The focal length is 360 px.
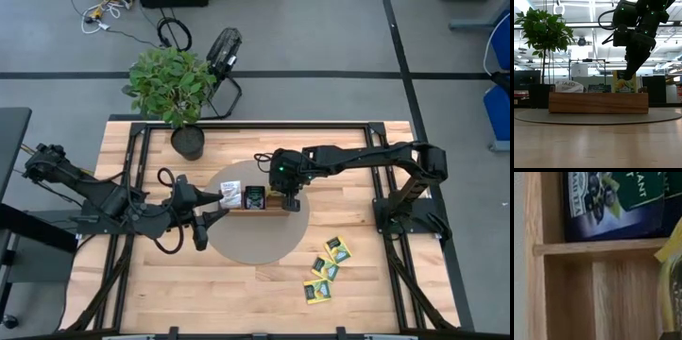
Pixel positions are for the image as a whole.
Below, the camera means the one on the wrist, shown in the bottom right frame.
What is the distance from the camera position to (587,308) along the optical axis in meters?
0.193

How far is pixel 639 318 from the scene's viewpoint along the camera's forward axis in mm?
189

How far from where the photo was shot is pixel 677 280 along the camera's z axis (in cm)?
10.8

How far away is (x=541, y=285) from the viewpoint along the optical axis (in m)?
0.157

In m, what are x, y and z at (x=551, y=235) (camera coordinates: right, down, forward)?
(-0.021, -0.009, 0.170)

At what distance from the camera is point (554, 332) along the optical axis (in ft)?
0.531

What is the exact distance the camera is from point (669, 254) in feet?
0.389

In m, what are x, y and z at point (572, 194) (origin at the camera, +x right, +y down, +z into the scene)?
(-0.012, -0.031, 0.189)

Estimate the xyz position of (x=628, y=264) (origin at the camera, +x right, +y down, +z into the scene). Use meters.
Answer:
(0.017, 0.005, 0.193)

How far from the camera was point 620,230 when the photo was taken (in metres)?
0.162

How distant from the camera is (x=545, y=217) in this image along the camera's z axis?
166mm

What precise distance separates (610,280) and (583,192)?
0.158 ft

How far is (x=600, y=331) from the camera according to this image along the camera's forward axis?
0.191m
